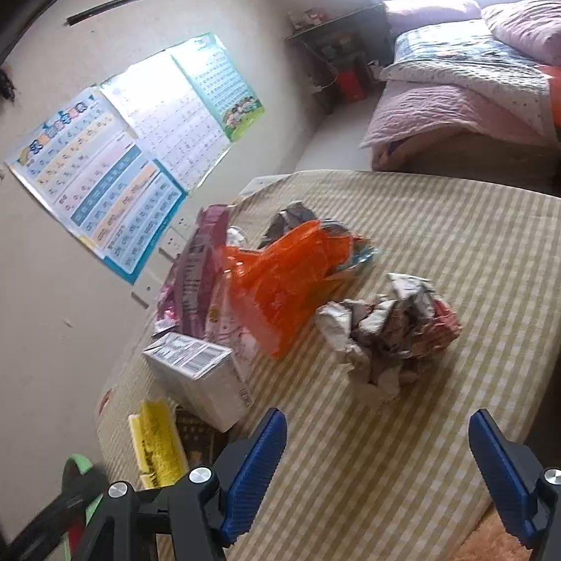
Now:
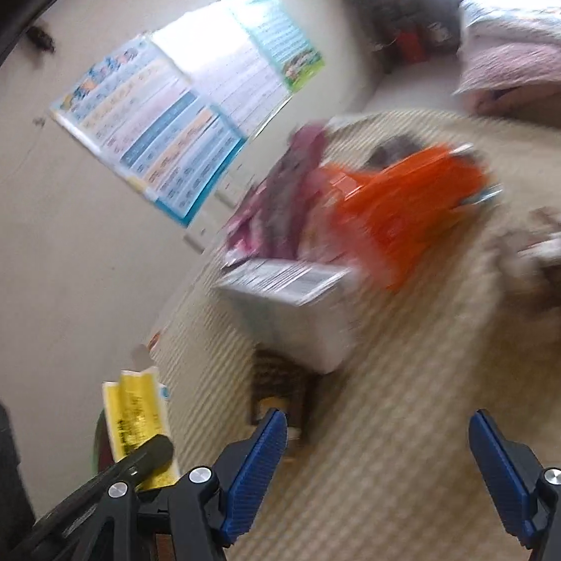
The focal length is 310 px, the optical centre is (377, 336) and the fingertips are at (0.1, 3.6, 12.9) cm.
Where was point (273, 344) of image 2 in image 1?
[188, 407]
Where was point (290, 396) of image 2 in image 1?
[208, 449]
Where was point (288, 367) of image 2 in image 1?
[203, 425]
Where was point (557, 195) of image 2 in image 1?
[435, 246]
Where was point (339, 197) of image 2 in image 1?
[234, 275]
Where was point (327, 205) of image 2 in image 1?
[226, 281]
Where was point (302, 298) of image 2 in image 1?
[197, 373]
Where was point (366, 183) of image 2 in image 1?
[254, 261]
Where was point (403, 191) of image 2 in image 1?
[282, 267]
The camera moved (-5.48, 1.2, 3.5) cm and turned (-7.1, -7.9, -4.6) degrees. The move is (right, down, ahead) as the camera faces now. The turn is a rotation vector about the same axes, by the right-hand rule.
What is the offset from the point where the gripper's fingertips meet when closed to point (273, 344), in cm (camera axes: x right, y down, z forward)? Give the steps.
Match in image 1: (188, 407)
Lens distortion: too large to triangulate
Depth: about 19.2 cm
Right of the camera: about -6.7 cm
Down from the camera: about 0.5 cm
From the fingertips = (right, down, depth) - fingertips = (-6.7, 0.5, 19.2) - (0.1, 3.6, 12.9) = (-6.8, -3.1, 6.3) cm
Would closing now pinch that exact spot? no
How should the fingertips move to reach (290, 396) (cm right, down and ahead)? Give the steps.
Match in image 1: (208, 449)
Lens distortion: too large to triangulate
Depth: about 19.5 cm
Right of the camera: about -5.7 cm
Down from the camera: about 3.9 cm
From the fingertips = (right, down, depth) - fingertips = (-5.7, 3.9, 19.5) - (0.1, 3.6, 12.9) = (-5.8, 0.3, 6.6) cm
Would closing now pinch that exact spot? no
